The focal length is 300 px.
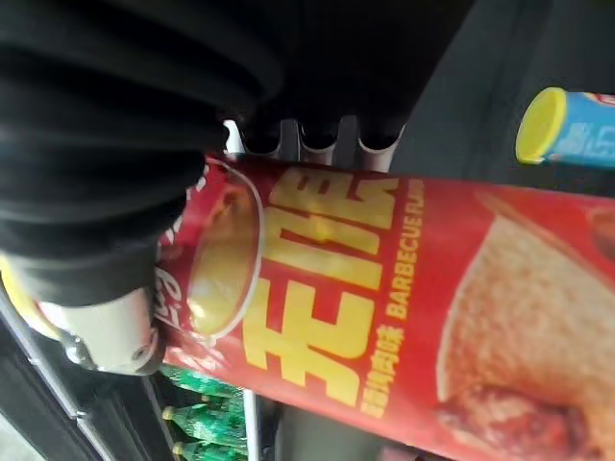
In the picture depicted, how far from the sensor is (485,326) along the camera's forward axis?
68 mm

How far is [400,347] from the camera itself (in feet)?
0.231

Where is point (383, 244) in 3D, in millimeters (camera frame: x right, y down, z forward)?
(23, 0, 75)

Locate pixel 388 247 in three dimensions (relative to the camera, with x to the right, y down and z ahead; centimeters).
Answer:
(2.3, 0.0, 7.4)

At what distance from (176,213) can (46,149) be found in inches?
0.92

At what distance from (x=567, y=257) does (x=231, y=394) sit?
0.611 meters

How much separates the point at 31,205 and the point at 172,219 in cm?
2.2

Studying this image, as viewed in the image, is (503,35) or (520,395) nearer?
(520,395)

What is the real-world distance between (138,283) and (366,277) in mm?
52

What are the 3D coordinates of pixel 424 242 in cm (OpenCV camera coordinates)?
(3.2, -0.1, 7.3)

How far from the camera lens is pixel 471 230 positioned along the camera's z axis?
7.2 centimetres

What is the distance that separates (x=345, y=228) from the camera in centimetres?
7.9

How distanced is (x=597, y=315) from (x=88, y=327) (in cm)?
10.6

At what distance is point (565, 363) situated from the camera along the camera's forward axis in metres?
0.063

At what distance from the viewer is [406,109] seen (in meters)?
0.086

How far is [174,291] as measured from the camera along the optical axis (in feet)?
0.275

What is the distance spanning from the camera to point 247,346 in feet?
0.265

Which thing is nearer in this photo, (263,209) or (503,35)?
(263,209)

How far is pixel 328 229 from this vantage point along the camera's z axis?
0.080 metres

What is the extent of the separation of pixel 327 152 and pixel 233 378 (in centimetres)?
8.5

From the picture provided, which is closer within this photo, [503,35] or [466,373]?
[466,373]
